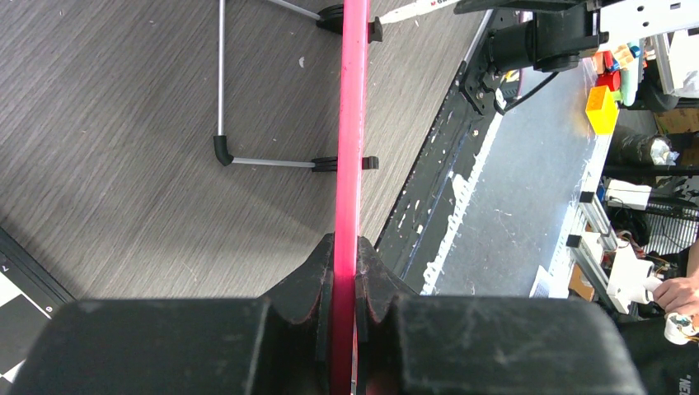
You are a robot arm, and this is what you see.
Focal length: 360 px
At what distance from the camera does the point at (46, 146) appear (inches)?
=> Roughly 9.2 inches.
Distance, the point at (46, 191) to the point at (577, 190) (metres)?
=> Roughly 0.918 metres.
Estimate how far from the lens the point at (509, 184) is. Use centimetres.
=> Roughly 61.0 centimetres.
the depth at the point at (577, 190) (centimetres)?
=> Roughly 80.3 centimetres.
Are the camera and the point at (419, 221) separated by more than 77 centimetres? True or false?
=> False.
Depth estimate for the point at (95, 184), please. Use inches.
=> Roughly 9.9 inches.
